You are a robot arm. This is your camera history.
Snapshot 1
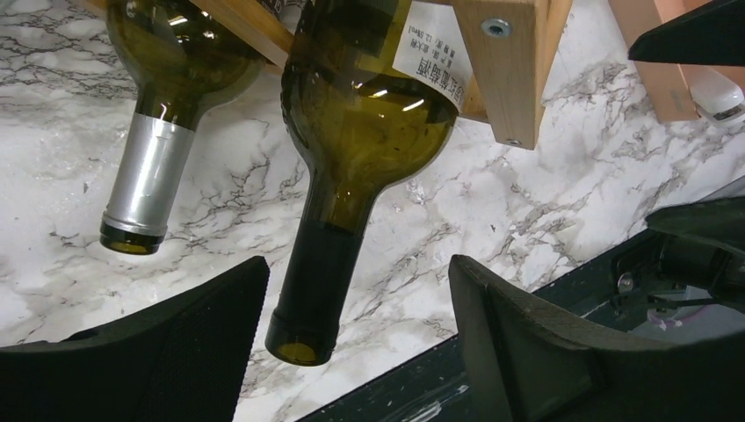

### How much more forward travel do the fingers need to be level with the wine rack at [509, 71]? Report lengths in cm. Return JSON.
{"result_cm": 2.2}

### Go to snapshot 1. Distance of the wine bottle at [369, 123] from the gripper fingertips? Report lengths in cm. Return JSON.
{"result_cm": 5.4}

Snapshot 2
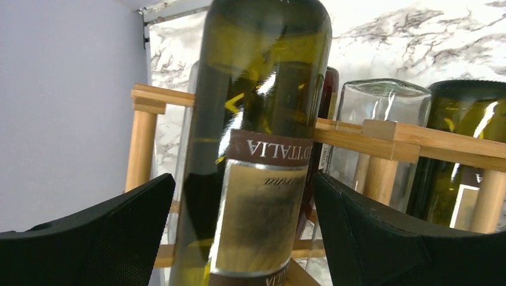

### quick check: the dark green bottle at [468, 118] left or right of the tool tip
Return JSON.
{"result": "right"}

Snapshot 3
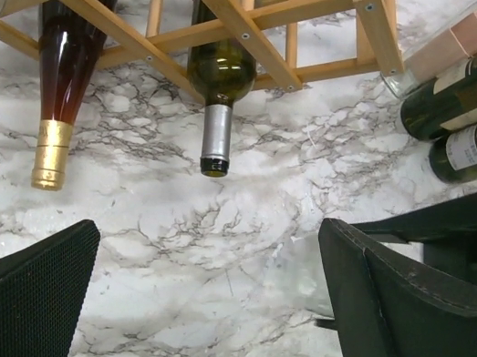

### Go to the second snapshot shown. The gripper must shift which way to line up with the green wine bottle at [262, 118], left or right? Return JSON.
{"result": "right"}

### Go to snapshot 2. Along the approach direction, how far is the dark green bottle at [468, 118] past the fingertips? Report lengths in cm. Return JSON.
{"result_cm": 7.4}

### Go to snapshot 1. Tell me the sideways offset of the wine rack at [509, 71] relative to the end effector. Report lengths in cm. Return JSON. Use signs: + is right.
{"right_cm": 4.7}

